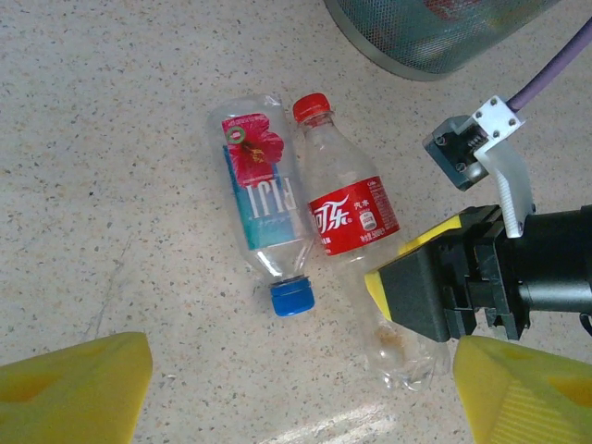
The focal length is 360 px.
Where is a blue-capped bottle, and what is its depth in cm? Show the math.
Pixel: (247, 127)
Edges: (239, 98), (296, 312)
Size in the image = √((296 − 239)² + (312 − 98)²) = 221 px
True size ≈ 16.6 cm
Depth = focal length × true size / size in the image = 360 × 16.6 / 221 = 27.0 cm
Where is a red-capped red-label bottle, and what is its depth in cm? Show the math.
Pixel: (354, 216)
Edges: (318, 230), (389, 202)
Size in the image = √((389 − 318)² + (230 − 202)²) = 76 px
True size ≈ 5.7 cm
Depth = focal length × true size / size in the image = 360 × 5.7 / 76 = 27.0 cm
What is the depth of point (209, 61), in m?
0.31
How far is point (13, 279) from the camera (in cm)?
23.2
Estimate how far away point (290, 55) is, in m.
0.34
